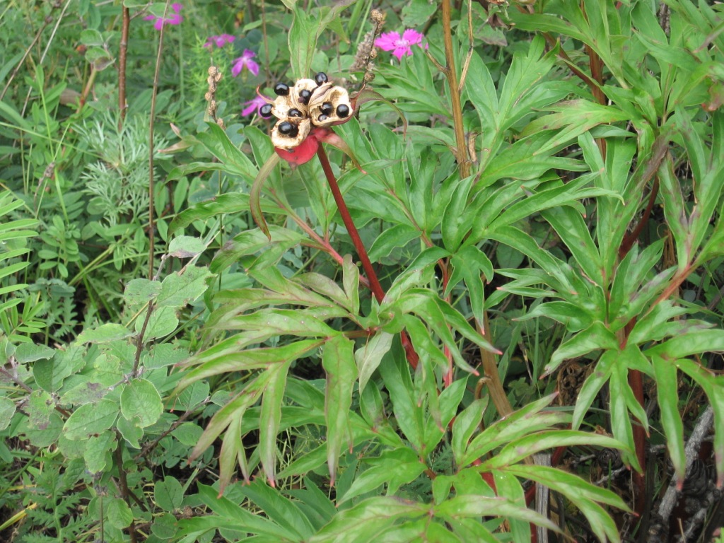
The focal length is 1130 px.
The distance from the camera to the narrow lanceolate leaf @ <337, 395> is 64 centimeters.
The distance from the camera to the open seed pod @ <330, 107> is 66 centimeters.
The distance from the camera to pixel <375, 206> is 76 centimeters.
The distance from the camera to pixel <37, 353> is 76 centimeters.
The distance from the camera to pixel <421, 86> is 85 centimeters.
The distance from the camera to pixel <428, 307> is 66 centimeters.
